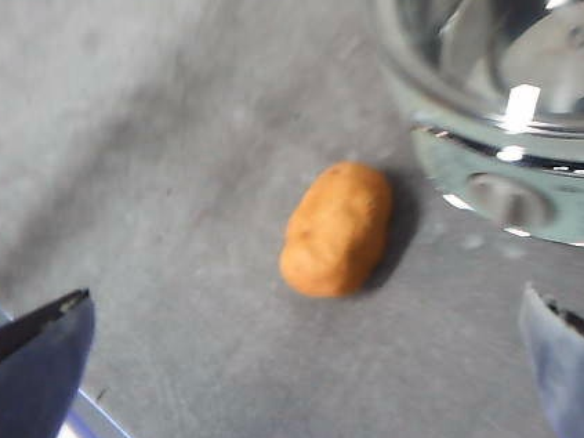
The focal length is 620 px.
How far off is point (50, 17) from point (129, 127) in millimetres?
225

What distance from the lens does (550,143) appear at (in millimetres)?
251

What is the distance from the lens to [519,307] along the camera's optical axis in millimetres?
353

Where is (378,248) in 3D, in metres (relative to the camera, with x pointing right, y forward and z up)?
(0.054, 0.387, -0.018)

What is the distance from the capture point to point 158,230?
0.494 m

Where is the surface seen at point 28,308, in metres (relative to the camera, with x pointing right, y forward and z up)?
(-0.211, 0.518, -0.072)

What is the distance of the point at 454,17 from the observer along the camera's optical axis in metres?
0.385

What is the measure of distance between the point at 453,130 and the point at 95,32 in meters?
0.477

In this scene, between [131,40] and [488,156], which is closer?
[488,156]

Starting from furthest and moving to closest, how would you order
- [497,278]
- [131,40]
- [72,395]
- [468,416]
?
[131,40] > [497,278] > [468,416] > [72,395]

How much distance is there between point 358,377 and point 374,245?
8.0cm

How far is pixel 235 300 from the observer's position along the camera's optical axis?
1.436 ft

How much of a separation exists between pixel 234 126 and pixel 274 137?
0.138ft

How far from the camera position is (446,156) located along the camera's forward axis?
299mm

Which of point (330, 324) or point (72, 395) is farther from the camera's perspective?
point (330, 324)

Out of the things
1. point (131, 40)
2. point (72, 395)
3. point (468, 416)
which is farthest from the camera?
point (131, 40)

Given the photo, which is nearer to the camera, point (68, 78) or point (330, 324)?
point (330, 324)

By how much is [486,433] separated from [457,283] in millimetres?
85

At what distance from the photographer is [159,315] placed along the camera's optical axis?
1.508ft

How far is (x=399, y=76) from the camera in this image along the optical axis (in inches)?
11.77

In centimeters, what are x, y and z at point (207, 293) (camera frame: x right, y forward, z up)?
(-6.0, 45.0, -5.3)

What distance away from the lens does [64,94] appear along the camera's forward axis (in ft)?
2.027

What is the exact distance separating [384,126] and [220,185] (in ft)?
0.447
